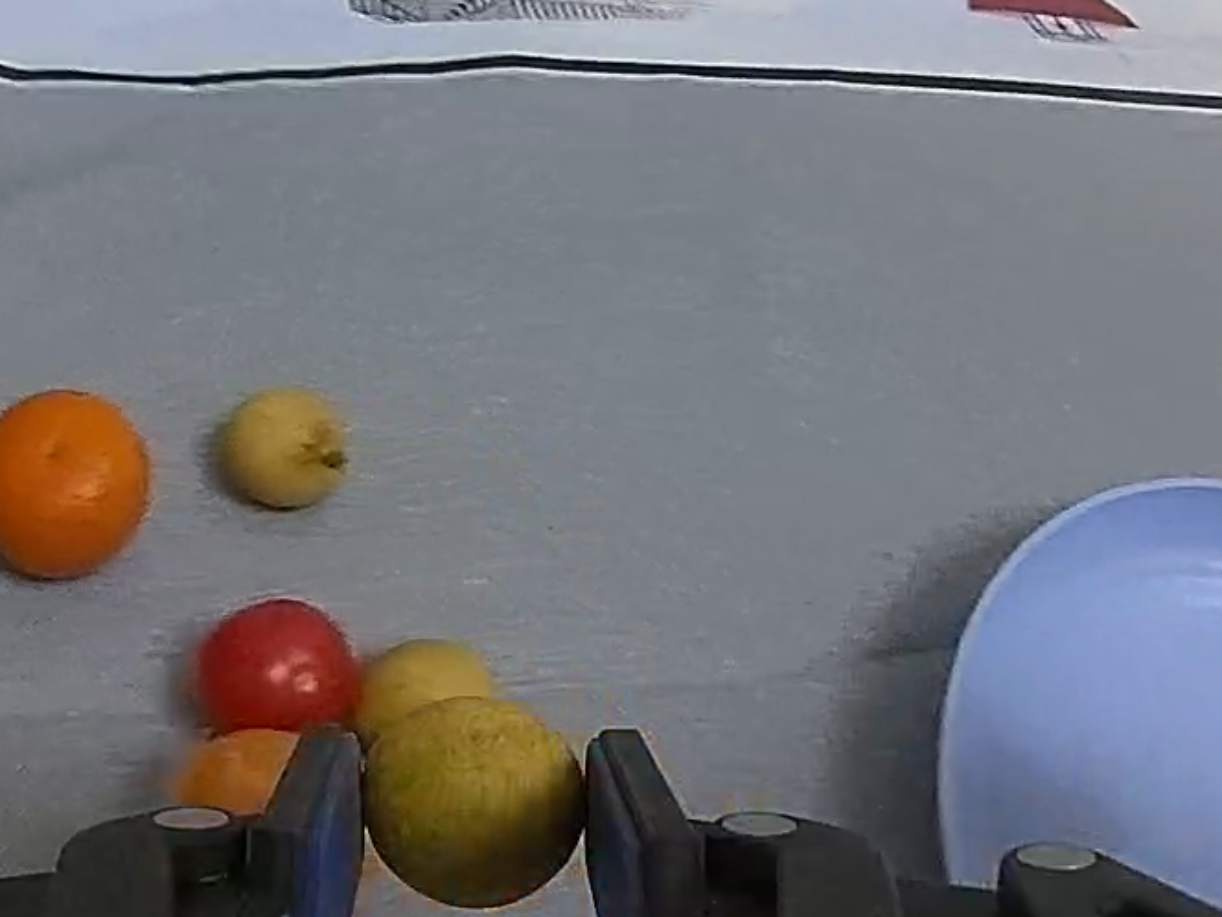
Question: Of the red fruit at [275, 665] and the yellow-green fruit at [473, 798], is the yellow-green fruit at [473, 798] the one that isn't nearer the camera?
Answer: No.

Question: Treating the image as a 2D array with row 0 at the bottom, is the pale yellow fruit at [284, 450] in a higher-numbered row than the red fruit at [275, 665]?
Answer: Yes.

Question: For someone standing behind the camera and looking the same way, is the pale yellow fruit at [284, 450] to their right or left?
Answer: Left.

Question: If the pale yellow fruit at [284, 450] is towed to the right on screen, is it being pulled toward the yellow-green fruit at [473, 798]?
Answer: Yes.

Question: Were the wrist camera rolled upside down about its lens axis, would the red fruit at [275, 665] show up to the right or left of the yellow-green fruit at [473, 798]?
Answer: Right.

Question: Does the red fruit at [275, 665] fail to be nearer the lens than the yellow-green fruit at [473, 798]?
Answer: Yes.

